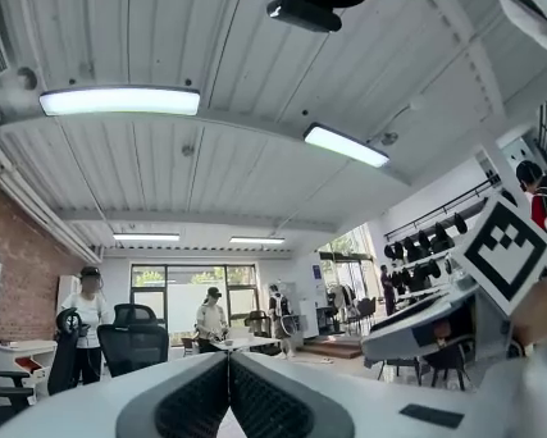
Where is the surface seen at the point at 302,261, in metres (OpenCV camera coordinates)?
(0.851, 1.185, 5.467)

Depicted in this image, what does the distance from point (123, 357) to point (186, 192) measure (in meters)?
2.394

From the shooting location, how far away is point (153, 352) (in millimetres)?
765

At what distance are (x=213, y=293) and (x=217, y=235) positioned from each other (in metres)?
1.928

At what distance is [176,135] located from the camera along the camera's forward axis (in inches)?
73.59

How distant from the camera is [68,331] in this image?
0.569m

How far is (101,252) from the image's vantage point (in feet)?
10.981

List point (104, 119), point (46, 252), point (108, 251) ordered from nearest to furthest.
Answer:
1. point (104, 119)
2. point (46, 252)
3. point (108, 251)

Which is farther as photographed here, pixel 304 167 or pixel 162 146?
pixel 304 167

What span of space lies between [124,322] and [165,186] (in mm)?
2125

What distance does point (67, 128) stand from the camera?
4.067ft

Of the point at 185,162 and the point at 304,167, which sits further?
the point at 304,167

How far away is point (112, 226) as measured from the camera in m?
2.862

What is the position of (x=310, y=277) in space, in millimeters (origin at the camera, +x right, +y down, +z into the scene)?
(1084, 1604, 5385)

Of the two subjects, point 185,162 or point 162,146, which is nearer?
point 162,146

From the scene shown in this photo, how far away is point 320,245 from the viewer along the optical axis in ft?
16.778

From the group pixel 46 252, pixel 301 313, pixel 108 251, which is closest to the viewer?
pixel 46 252

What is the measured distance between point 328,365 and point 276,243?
9.807ft

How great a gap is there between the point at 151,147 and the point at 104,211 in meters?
1.622

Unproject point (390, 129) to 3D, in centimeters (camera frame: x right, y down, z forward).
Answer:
(148.7, -114.5, 236.5)

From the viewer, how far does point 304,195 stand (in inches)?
134.96

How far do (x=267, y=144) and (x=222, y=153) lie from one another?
53.4cm

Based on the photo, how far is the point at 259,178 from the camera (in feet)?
9.299
